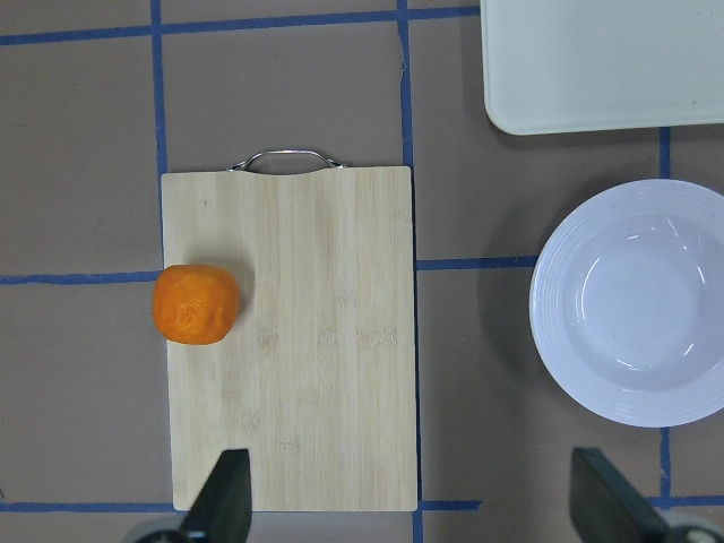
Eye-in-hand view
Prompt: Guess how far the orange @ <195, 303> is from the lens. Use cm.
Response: In this image, the depth of the orange @ <195, 303> is roughly 44 cm.

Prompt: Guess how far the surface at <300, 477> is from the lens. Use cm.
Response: In this image, the depth of the surface at <300, 477> is roughly 52 cm.

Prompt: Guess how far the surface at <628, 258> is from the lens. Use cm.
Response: In this image, the depth of the surface at <628, 258> is roughly 49 cm.

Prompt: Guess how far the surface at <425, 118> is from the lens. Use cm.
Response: In this image, the depth of the surface at <425, 118> is roughly 51 cm.

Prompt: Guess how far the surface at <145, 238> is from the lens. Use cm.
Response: In this image, the depth of the surface at <145, 238> is roughly 53 cm.

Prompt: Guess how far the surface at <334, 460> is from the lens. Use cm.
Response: In this image, the depth of the surface at <334, 460> is roughly 51 cm.

